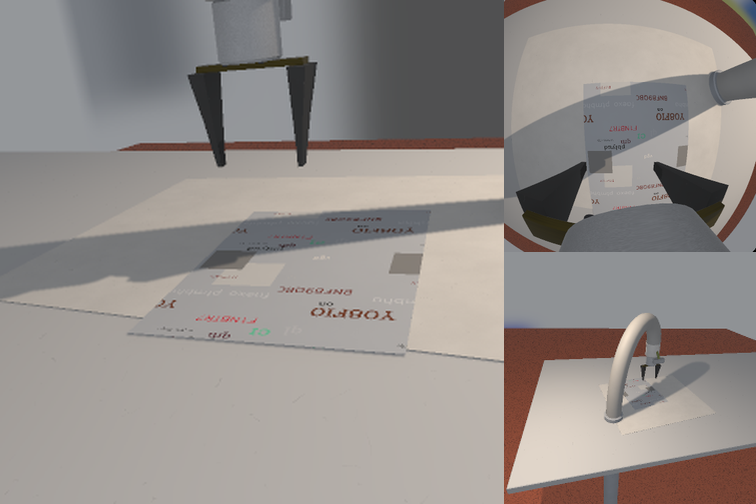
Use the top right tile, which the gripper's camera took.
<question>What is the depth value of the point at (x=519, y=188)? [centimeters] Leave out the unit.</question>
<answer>18.4</answer>
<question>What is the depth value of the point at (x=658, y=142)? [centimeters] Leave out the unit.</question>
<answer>22.0</answer>
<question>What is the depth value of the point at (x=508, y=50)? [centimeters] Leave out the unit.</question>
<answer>15.5</answer>
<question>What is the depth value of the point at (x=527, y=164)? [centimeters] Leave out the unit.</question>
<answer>18.7</answer>
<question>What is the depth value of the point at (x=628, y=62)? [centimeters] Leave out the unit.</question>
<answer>20.6</answer>
